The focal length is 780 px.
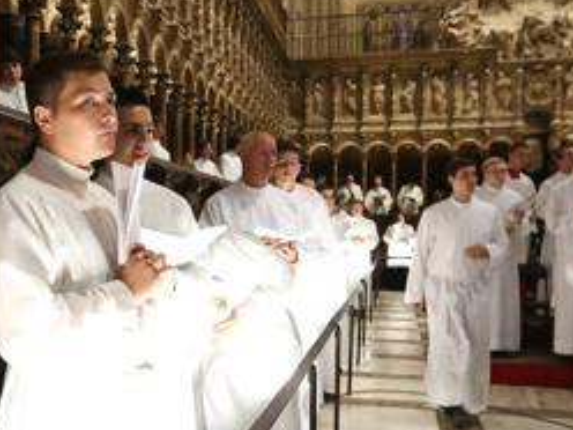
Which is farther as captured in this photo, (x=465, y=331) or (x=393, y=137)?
(x=393, y=137)

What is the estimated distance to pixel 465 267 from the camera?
657 centimetres

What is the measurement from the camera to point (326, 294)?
543cm

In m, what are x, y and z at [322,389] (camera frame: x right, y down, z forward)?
(0.30, 1.55, 7.00)

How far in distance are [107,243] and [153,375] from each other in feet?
1.39

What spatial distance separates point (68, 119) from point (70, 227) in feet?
0.99

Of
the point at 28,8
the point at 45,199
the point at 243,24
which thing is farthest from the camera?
the point at 243,24

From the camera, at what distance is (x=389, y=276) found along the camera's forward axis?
18.4 m

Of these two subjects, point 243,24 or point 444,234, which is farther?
point 243,24

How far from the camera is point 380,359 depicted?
9007 millimetres

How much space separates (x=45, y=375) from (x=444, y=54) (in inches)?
758

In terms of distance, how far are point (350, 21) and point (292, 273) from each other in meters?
29.1

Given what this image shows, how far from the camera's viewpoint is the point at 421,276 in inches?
273

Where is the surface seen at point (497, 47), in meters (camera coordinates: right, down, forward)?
(4.81, -3.87, 19.96)

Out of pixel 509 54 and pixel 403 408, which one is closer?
pixel 403 408

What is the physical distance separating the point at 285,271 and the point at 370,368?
479 centimetres

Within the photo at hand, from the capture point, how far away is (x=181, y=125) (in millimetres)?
9451

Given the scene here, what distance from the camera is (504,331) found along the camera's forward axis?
28.4 feet

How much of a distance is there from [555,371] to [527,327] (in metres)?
1.77

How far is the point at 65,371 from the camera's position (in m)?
1.98

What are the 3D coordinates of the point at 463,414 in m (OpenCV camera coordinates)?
(1.29, 1.51, 6.07)

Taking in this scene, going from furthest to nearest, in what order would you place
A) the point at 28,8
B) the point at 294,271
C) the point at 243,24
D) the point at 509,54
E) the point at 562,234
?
1. the point at 509,54
2. the point at 243,24
3. the point at 562,234
4. the point at 28,8
5. the point at 294,271

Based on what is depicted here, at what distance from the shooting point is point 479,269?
6.55 m
